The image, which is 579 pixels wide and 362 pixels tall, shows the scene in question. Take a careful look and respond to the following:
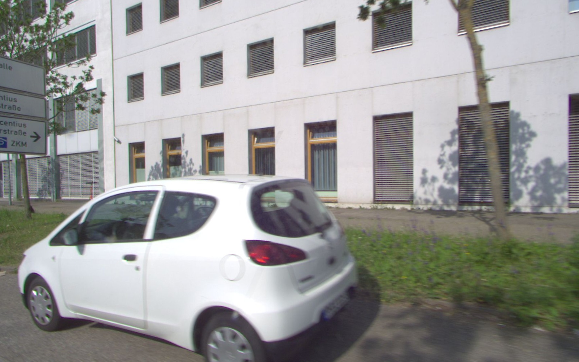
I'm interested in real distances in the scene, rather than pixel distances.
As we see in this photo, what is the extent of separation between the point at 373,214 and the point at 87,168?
23494mm

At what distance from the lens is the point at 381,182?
1240cm

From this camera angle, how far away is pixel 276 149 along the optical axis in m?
14.3

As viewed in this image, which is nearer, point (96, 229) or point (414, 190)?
point (96, 229)

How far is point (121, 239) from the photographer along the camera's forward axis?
11.6 ft

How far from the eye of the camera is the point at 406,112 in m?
11.8

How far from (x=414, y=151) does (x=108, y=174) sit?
656 inches

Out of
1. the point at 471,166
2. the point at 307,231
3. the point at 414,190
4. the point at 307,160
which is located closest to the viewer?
the point at 307,231

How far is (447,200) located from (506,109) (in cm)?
315

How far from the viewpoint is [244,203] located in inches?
102

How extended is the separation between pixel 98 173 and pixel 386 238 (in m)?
20.1

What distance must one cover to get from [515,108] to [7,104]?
1416cm

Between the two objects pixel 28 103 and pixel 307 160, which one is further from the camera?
pixel 307 160

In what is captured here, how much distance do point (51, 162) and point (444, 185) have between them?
81.6 ft

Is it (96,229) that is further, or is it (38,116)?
(38,116)

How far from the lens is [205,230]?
2.60m

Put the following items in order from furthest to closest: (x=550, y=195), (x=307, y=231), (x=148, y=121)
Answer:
(x=148, y=121), (x=550, y=195), (x=307, y=231)

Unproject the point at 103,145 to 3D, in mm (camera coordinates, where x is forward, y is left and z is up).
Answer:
(20361, 10691, 1952)

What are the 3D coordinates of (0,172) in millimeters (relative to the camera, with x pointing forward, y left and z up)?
(31564, 25793, 728)

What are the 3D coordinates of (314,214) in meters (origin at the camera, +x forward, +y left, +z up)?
(3.14, -0.22, -0.29)

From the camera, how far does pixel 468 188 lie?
11002mm

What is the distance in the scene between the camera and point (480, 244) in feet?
17.8

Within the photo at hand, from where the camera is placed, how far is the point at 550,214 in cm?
955
